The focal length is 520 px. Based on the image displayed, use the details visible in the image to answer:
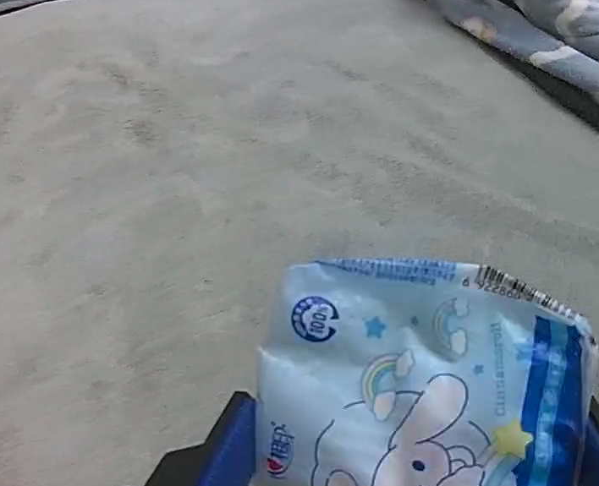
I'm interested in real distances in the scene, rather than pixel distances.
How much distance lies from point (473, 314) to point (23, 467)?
0.607 feet

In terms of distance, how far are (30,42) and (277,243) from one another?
0.437m

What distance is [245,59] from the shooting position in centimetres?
45.1

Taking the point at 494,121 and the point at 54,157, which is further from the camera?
the point at 494,121

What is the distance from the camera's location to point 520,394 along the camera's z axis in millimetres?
100

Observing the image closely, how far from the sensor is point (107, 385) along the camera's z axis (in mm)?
200

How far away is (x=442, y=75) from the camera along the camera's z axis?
465 mm

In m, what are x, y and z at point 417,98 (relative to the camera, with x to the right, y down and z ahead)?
(0.095, -0.122, 0.416)

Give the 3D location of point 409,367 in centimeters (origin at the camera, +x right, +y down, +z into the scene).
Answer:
(2.4, 2.8, 11.1)

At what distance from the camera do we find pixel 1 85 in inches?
16.55

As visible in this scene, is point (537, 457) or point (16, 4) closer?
point (537, 457)

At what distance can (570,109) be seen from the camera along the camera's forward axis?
1.452 ft

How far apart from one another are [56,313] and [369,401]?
0.178 m

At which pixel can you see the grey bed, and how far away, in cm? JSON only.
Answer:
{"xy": [248, 114], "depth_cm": 37.0}

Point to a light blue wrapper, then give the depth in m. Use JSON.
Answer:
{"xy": [425, 401], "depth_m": 0.107}

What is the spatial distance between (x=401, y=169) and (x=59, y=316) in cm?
22.0

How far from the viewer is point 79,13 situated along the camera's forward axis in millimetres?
570

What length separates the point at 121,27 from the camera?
0.519 meters

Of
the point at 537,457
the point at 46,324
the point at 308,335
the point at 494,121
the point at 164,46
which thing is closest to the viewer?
the point at 537,457
